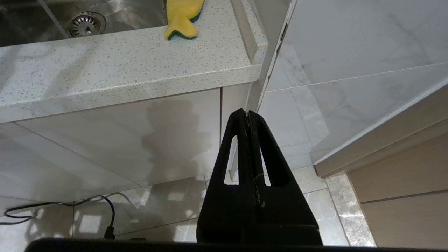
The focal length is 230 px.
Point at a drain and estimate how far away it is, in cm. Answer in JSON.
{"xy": [88, 22], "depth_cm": 60.7}
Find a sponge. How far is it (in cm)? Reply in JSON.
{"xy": [184, 9], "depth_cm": 32.1}
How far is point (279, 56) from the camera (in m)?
0.270
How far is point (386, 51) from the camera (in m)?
0.308
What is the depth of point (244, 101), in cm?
43.1
